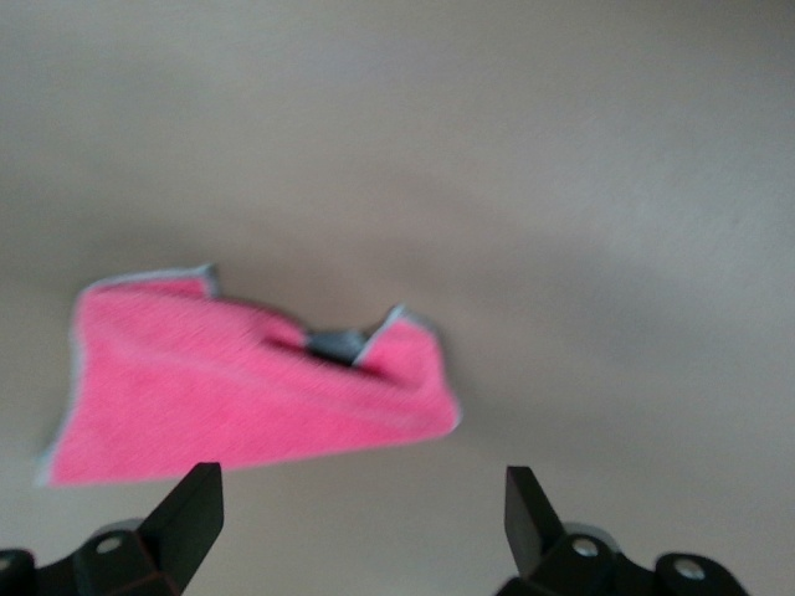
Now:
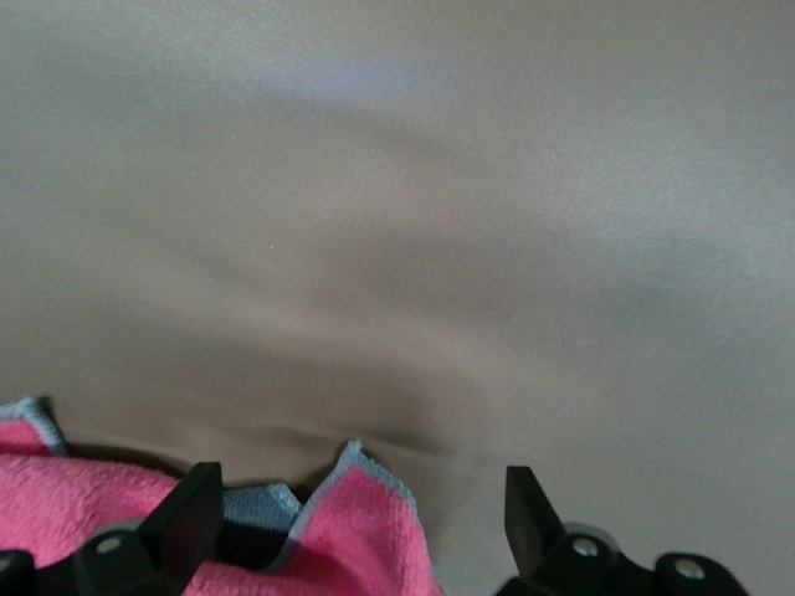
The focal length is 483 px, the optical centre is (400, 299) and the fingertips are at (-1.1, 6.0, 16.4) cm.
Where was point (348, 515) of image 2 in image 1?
[396, 343]
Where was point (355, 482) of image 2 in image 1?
[400, 326]
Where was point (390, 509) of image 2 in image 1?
[420, 340]
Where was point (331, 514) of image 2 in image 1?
[385, 342]
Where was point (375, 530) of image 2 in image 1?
[411, 351]
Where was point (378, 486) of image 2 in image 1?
[414, 326]
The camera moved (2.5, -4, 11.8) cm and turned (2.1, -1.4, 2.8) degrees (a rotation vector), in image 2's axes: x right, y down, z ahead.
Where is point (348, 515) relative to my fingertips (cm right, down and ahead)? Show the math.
Same point in image 1: (396, 343)
Lens distortion: small
Without the rotation = (396, 343) rotated by (-2.1, 1.4, -2.8) degrees = (410, 361)
Parallax in y = 361 - 515 = -154 px
Pixels from centre = 361 - 299 = 62 px
Depth = (focal length · move down - pixels from centre · move ahead) / parallax = (483 · (-4) - 62 · 11.8) / (-154) = (-1932 - 731.6) / (-154) = -2663.6 / (-154) = 17.3 cm
Right of the camera = (x - centre x) · depth / focal length = (348 - 400) · 17.3 / 483 = -1.9 cm
Down from the camera = (y - centre y) · depth / focal length = (515 - 299) · 17.3 / 483 = 7.7 cm
From the fingertips = (right, down, depth) - fingertips = (-1.9, 7.7, 17.3) - (-1.1, 6.0, 16.4) = (-0.8, 1.7, 0.9) cm
If I closed now, would that point be between the fingertips? no
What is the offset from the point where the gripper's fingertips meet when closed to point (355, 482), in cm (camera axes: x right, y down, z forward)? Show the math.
Same point in image 1: (400, 326)
Lens distortion: small
Without the rotation = (400, 326) rotated by (-2.1, 1.4, -2.8) degrees = (414, 343)
Parallax in y = 343 - 482 = -139 px
Pixels from centre = 343 - 299 = 44 px
Depth = (focal length · move down - pixels from centre · move ahead) / parallax = (483 · (-4) - 44 · 11.8) / (-139) = (-1932 - 519.2) / (-139) = -2451.2 / (-139) = 17.6 cm
Right of the camera = (x - centre x) · depth / focal length = (355 - 400) · 17.6 / 483 = -1.6 cm
Down from the camera = (y - centre y) · depth / focal length = (482 - 299) · 17.6 / 483 = 6.7 cm
From the fingertips = (right, down, depth) - fingertips = (-1.6, 6.7, 17.6) - (-1.1, 6.0, 16.4) = (-0.5, 0.7, 1.2) cm
If I closed now, would that point be between the fingertips? maybe
